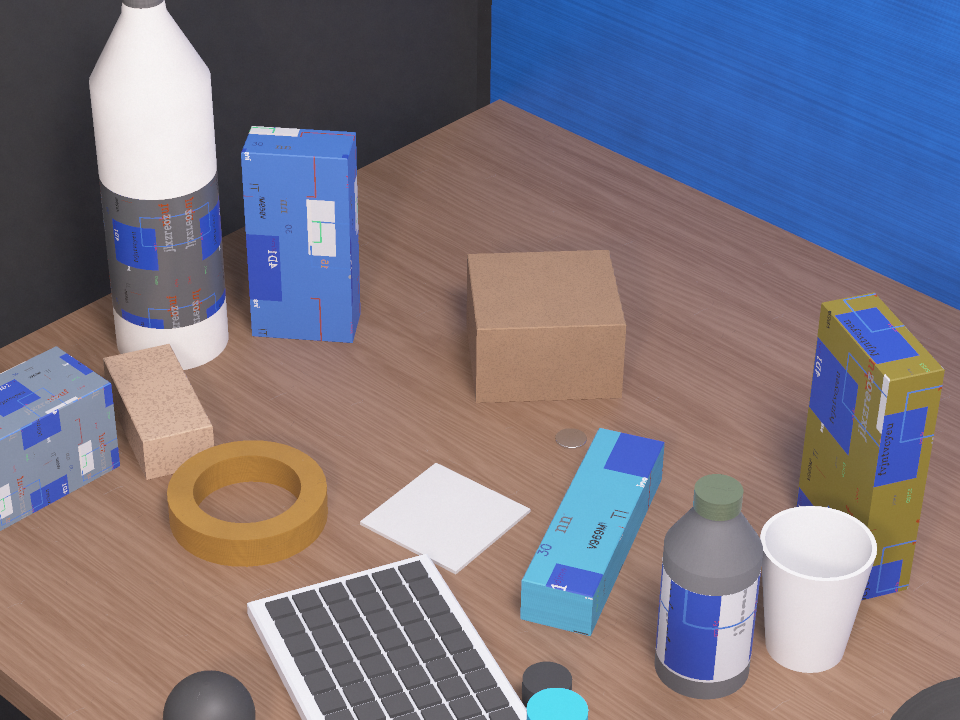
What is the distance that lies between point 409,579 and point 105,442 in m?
0.260

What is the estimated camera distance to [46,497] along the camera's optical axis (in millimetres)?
1520

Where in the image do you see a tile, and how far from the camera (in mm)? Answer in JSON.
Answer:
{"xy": [445, 517], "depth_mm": 1515}

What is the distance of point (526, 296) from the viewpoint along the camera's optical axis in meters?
1.627

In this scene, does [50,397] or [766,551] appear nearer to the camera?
[766,551]

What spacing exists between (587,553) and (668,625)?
10.0 centimetres

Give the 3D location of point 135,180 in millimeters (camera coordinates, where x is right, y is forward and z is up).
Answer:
(-252, 1563, 131)

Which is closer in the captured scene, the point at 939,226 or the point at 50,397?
the point at 50,397

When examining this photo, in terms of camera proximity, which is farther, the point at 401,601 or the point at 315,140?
the point at 315,140

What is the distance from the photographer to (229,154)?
6.091 feet

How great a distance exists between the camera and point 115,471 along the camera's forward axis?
5.111 ft

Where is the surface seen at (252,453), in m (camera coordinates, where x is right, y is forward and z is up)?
(-0.164, 1.538, -0.067)

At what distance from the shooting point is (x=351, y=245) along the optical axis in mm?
1649

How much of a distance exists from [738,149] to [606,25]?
0.166 meters

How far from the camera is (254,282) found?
1.670m

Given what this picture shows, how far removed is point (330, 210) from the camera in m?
1.624

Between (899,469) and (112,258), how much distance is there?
2.024ft

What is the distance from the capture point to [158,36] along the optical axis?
1.523m
